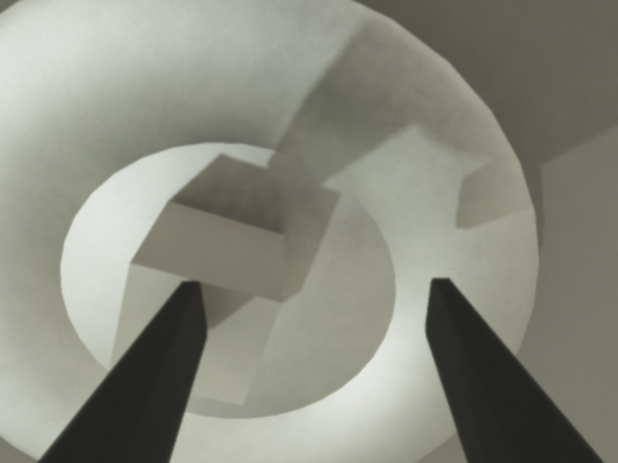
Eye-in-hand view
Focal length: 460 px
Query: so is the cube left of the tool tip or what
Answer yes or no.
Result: yes
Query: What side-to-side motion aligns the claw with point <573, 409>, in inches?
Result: 4.2 to the right
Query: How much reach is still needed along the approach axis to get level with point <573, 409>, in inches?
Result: 1.8
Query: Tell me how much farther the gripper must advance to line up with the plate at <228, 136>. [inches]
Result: 1.4
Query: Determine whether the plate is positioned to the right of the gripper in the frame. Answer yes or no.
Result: no
